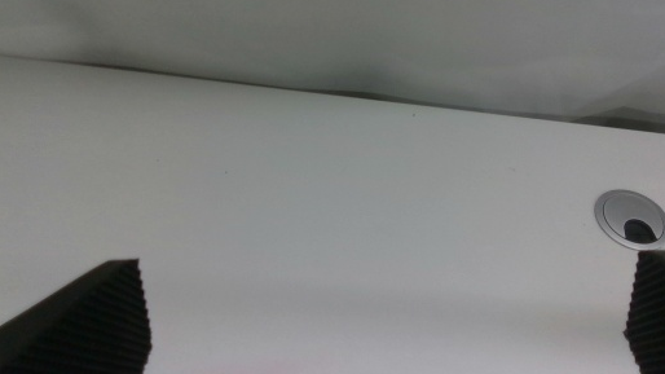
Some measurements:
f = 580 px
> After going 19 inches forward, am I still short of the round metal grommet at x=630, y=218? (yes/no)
no
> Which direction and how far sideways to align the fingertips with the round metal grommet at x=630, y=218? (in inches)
7.4 inches to the right
